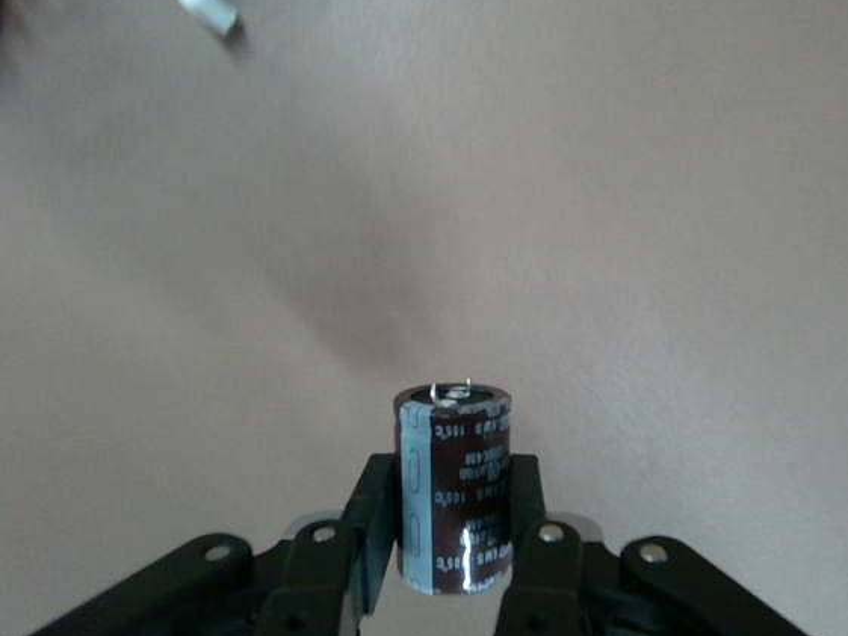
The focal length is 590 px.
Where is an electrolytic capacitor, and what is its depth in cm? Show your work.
Location: (451, 490)
Edge pixels: (400, 488), (509, 487)
Span in pixels = √((509 − 400)² + (488 − 487)²) = 109 px
True span ≈ 2.6 cm
Depth = focal length × true span / span in pixels = 590 × 2.6 / 109 = 14.1 cm
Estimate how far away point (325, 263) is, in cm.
22.3
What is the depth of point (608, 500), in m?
0.247
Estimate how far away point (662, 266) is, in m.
0.232
